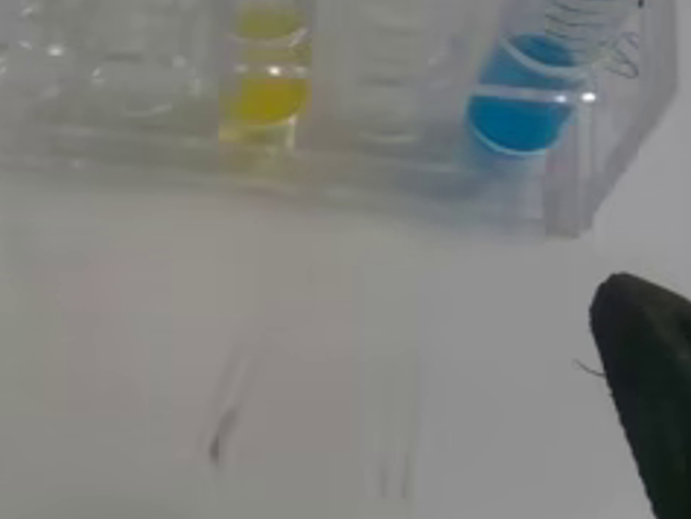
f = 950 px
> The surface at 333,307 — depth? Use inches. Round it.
11 in from the camera.
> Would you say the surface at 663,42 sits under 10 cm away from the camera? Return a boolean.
false
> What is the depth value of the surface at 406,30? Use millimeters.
281 mm, roughly.
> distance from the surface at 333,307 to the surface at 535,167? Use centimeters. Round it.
Straight line: 8 cm.
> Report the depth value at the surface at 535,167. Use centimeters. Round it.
31 cm or so.
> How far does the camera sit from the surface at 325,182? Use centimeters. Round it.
About 30 cm from the camera.
